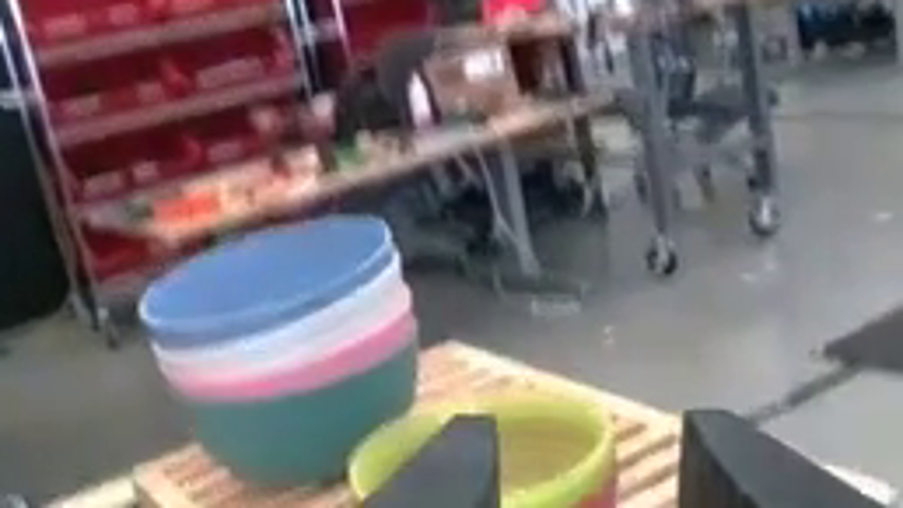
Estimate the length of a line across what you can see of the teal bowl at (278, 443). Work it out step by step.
Actual size: about 11.6 cm
Opposite edges: (204, 450), (412, 400)
Apparent size = sqrt((412 - 204)^2 + (450 - 400)^2) = 214 px
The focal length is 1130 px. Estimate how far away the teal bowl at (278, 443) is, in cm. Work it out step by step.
Depth = focal length * actual size / apparent size = 1130 * 11.6 / 214 = 61.3 cm
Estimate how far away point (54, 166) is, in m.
4.819
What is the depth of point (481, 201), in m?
5.097
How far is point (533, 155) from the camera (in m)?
5.289
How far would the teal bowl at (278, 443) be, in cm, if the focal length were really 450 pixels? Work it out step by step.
Depth = focal length * actual size / apparent size = 450 * 11.6 / 214 = 24.4 cm
